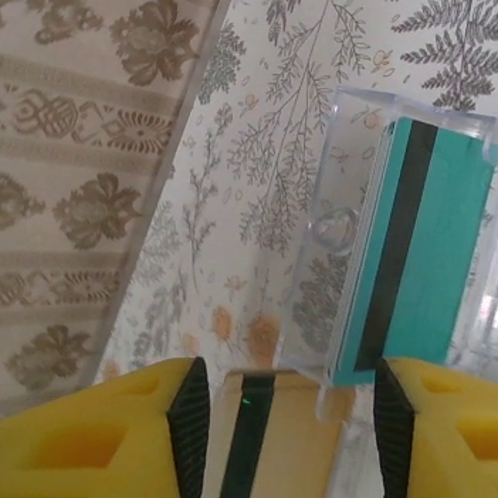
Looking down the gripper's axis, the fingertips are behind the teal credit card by 9.5 cm.
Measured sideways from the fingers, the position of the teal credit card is 4.6 cm to the right.
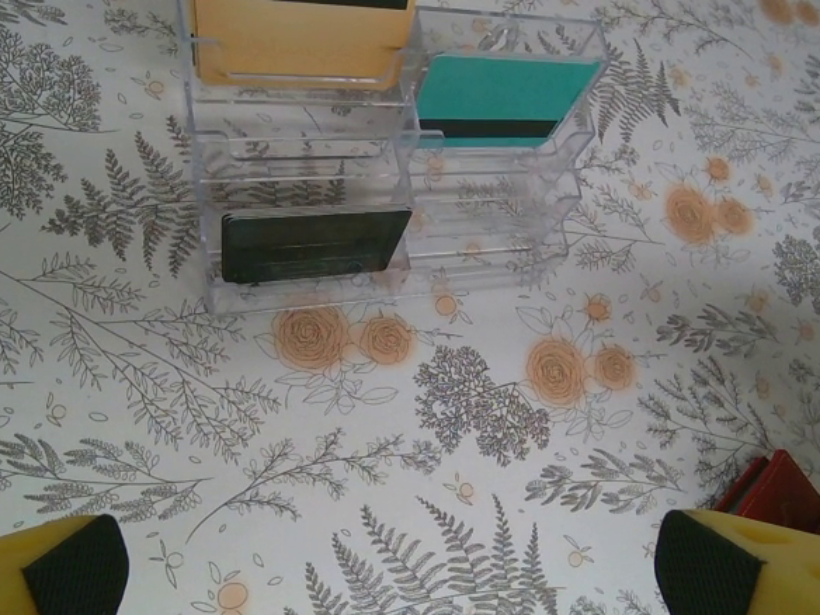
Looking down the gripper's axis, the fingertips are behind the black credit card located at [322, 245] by 18.8 cm.
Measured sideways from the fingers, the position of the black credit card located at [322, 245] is 3.0 cm to the left.
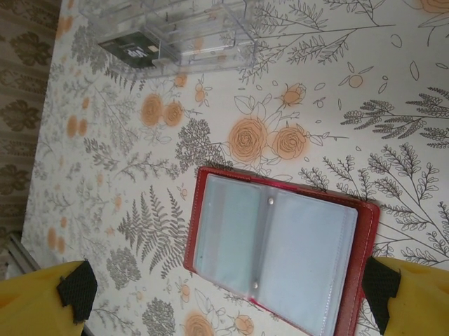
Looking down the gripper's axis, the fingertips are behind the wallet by 9.4 cm.
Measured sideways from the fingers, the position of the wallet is 4.6 cm to the right.
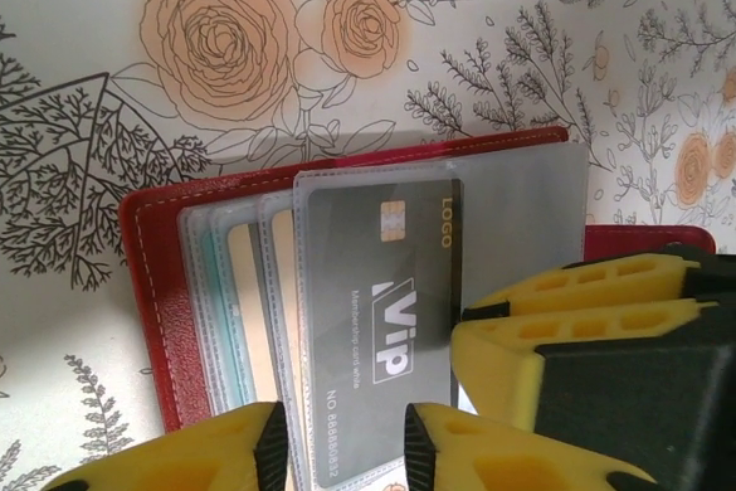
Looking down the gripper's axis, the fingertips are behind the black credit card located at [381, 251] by 5.4 cm.
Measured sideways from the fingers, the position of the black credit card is 1.0 cm to the right.
